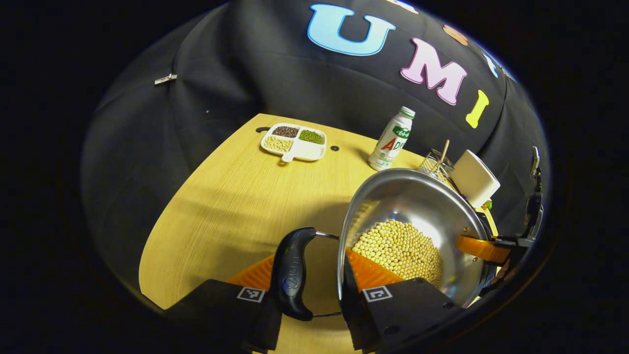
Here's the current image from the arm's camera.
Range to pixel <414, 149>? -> 0.626 metres, roughly.
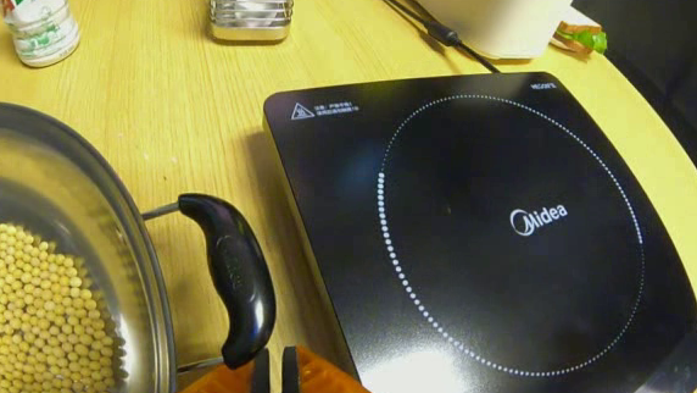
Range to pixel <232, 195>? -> 0.232 metres, roughly.
